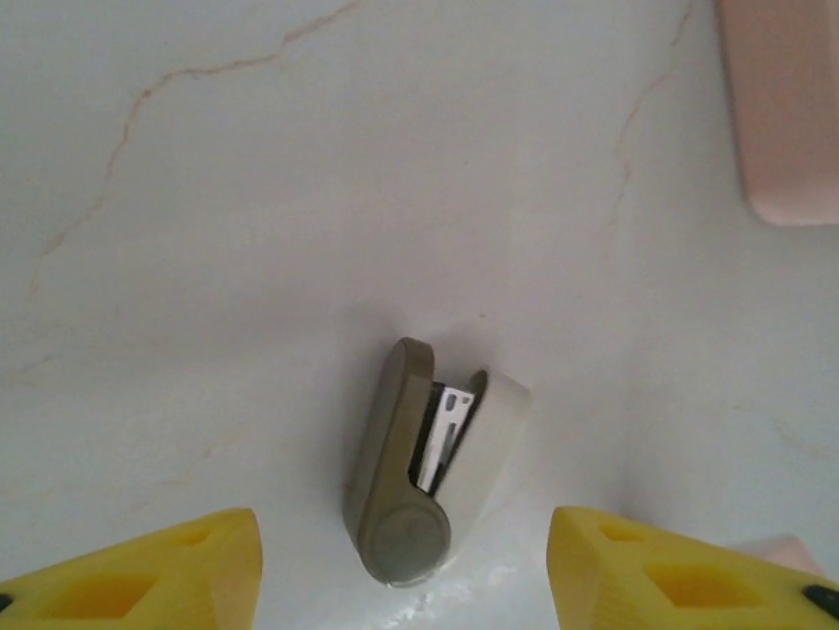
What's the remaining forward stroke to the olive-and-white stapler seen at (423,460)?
2.1 in
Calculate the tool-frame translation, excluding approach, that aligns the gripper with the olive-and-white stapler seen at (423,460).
Right by 0.2 in and down by 1.0 in
